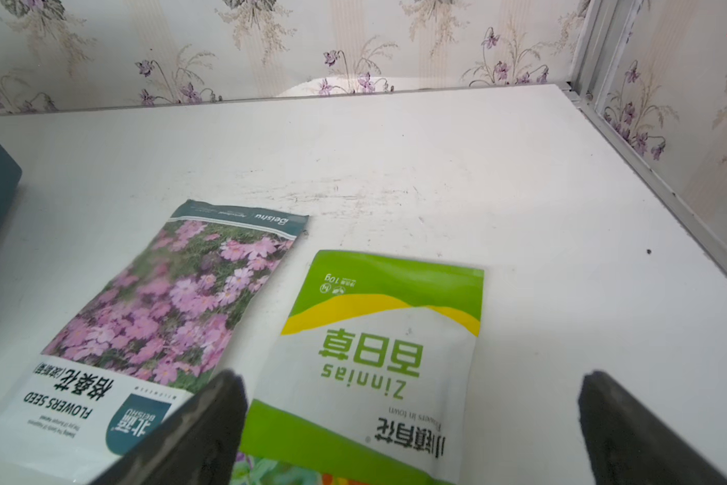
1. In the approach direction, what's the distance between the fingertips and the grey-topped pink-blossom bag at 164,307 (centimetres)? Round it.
10 cm
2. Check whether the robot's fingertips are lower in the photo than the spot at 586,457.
No
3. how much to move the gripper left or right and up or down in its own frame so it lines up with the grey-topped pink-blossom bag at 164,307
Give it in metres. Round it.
Left 0.15 m, then down 0.07 m
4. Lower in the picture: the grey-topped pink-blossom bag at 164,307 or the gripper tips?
The gripper tips
